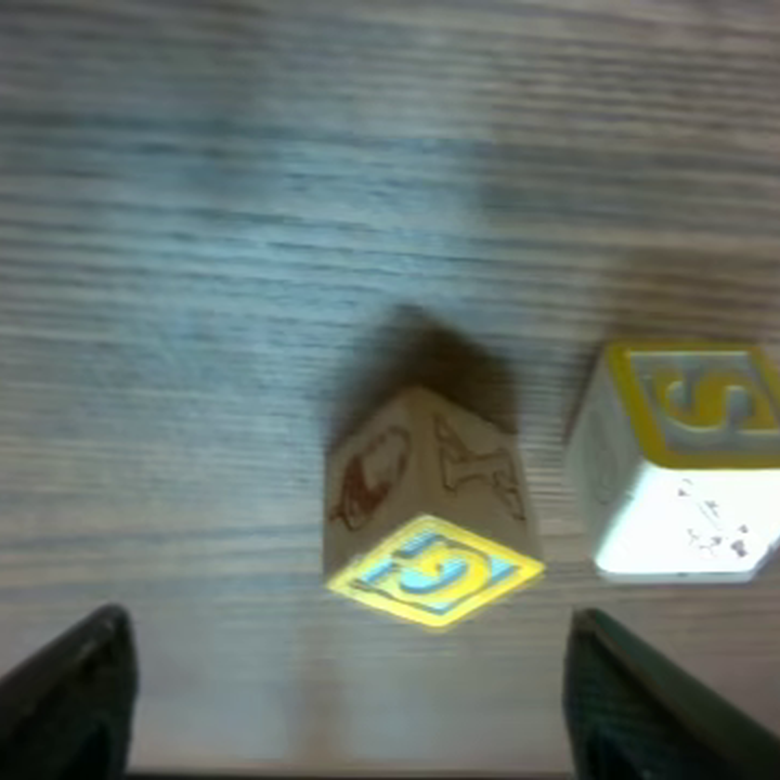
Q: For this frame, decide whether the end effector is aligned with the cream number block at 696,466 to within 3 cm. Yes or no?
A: no
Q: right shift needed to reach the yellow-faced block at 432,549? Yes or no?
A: yes
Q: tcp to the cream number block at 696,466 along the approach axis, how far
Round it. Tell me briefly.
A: 2 cm along the approach axis.
